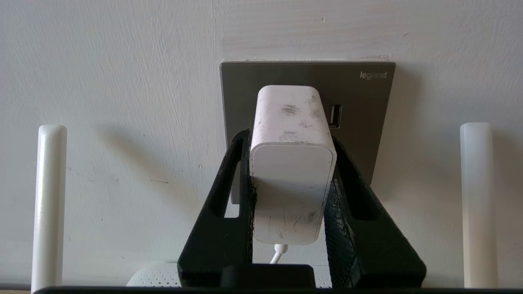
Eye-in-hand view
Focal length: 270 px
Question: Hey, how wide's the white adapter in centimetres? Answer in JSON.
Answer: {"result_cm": 2.9}

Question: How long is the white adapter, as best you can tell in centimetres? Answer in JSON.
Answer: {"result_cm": 7.0}

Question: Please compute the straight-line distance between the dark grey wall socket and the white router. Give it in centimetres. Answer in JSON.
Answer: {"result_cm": 18.3}

